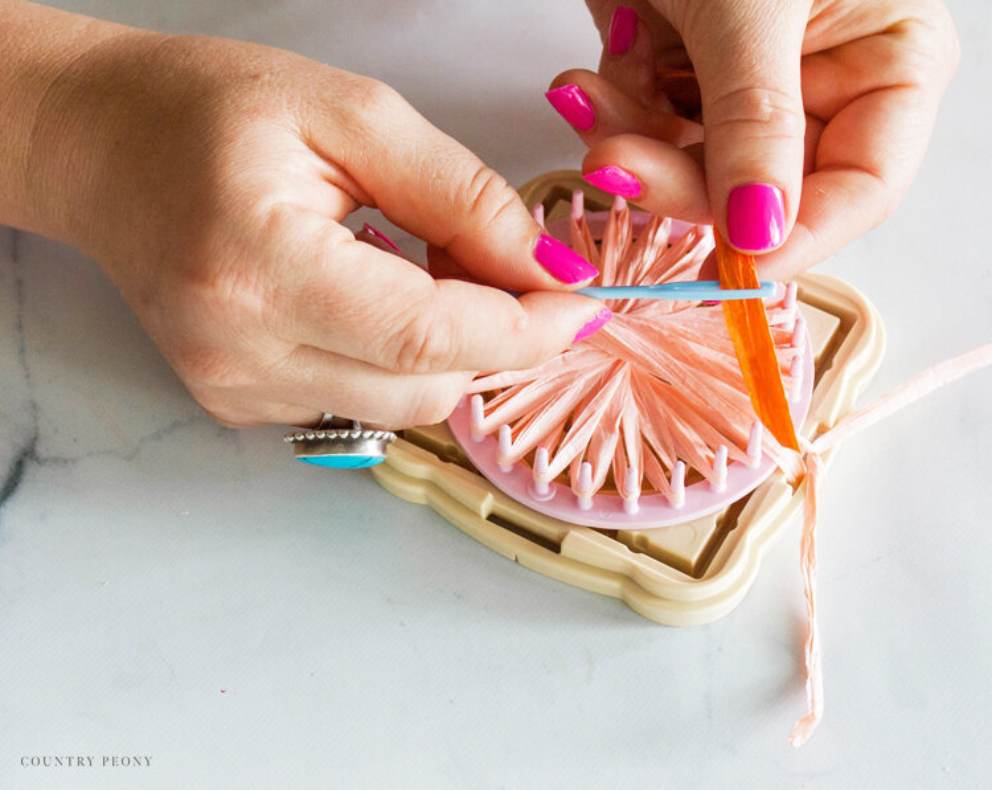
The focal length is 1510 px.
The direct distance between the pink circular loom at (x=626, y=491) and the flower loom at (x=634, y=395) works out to 1 inch.
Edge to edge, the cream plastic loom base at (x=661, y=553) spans 4 inches.
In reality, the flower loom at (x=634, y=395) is 3 inches wide.
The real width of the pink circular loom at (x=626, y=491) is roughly 3 inches.
